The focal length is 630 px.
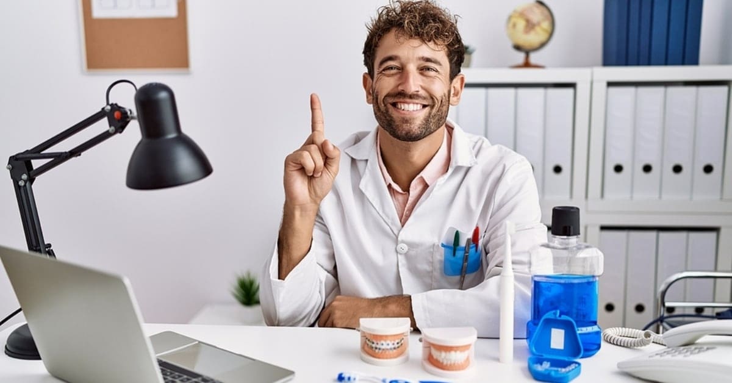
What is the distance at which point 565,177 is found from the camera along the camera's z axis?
2025 millimetres

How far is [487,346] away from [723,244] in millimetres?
1320

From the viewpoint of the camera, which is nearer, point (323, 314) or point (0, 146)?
point (323, 314)

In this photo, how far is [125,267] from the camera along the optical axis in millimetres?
2496

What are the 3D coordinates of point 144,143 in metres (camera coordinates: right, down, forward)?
(-0.32, -0.07, 0.92)

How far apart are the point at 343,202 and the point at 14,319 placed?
1.68 m

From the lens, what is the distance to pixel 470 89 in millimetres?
2016

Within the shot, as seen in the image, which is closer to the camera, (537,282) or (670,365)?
(670,365)

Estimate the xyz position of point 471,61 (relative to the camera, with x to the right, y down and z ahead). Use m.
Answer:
(0.36, -0.45, 2.17)

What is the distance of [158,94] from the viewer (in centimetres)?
91

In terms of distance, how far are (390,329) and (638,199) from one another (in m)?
1.34

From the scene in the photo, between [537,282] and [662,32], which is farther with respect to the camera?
[662,32]

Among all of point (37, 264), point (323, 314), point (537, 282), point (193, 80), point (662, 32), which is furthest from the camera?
point (193, 80)

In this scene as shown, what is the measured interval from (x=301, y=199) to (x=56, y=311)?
61 cm

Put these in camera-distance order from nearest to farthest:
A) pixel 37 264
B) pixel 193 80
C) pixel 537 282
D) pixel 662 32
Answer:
1. pixel 37 264
2. pixel 537 282
3. pixel 662 32
4. pixel 193 80

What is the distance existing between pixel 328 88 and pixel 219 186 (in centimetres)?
56

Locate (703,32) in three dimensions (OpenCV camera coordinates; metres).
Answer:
(1.16, -0.55, 2.16)

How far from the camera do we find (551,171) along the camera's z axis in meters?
2.02

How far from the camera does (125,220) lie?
8.07 ft

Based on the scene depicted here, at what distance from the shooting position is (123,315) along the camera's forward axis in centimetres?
77

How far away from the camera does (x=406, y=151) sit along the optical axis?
1597 millimetres

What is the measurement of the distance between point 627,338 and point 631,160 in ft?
3.48

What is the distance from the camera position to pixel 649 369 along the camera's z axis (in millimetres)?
911
